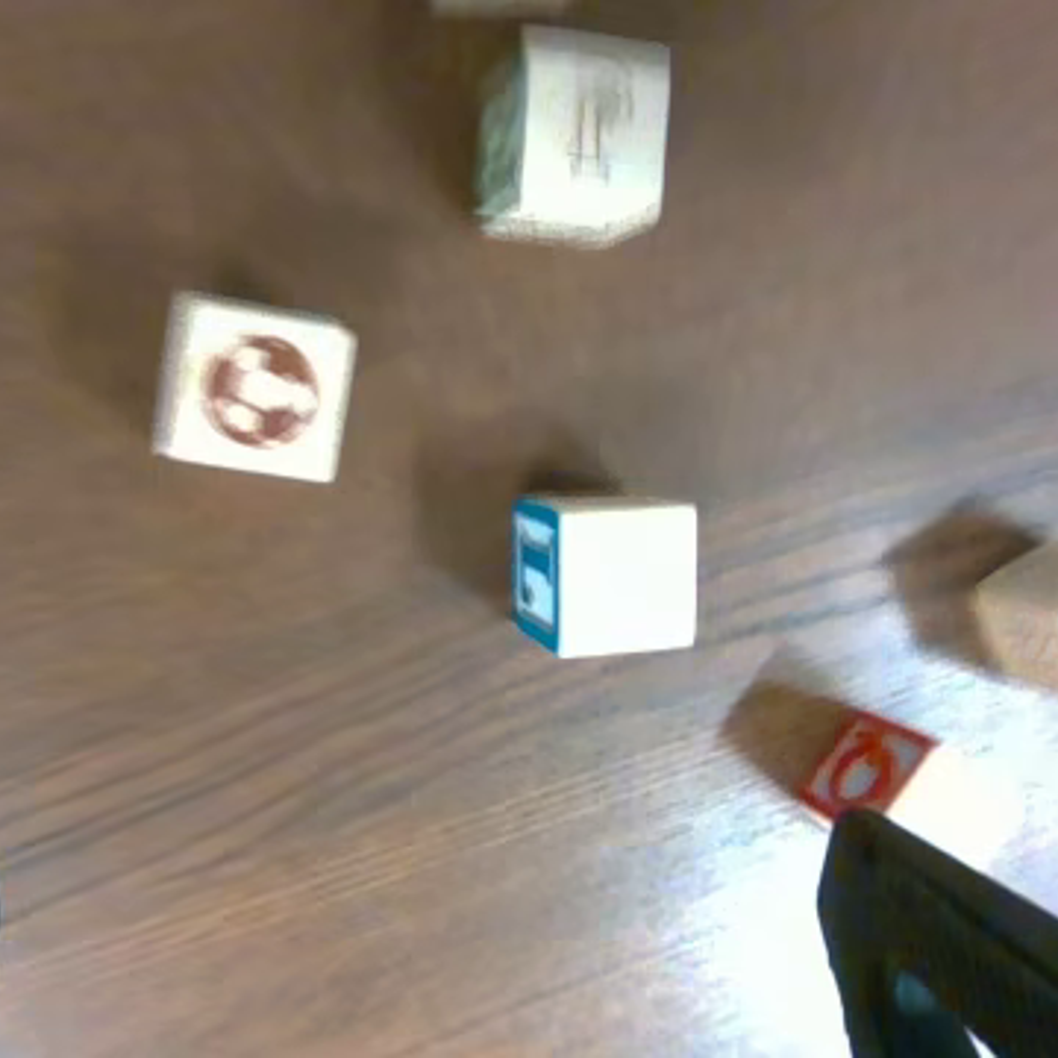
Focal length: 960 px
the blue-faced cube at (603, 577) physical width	4 cm
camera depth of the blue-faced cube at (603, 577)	20 cm
